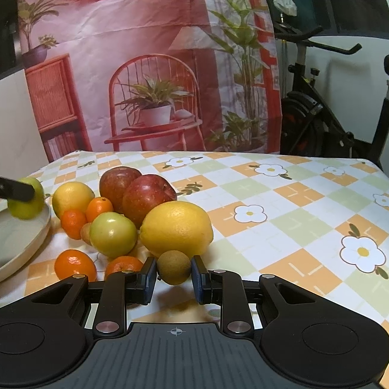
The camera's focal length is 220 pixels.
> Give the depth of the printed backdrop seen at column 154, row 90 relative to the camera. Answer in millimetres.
The camera's distance to the printed backdrop seen at column 154, row 90 comes out to 898 mm.
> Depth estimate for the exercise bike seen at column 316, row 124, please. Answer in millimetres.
From where the picture was taken, the exercise bike seen at column 316, row 124 is about 1052 mm away.
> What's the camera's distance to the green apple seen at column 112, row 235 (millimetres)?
The camera's distance to the green apple seen at column 112, row 235 comes out to 193 mm.
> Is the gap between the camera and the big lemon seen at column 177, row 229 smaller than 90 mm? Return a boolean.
false
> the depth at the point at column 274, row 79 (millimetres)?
The point at column 274, row 79 lies at roughly 1074 mm from the camera.
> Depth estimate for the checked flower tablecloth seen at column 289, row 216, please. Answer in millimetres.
The z-distance from the camera to the checked flower tablecloth seen at column 289, row 216 is 245 mm.
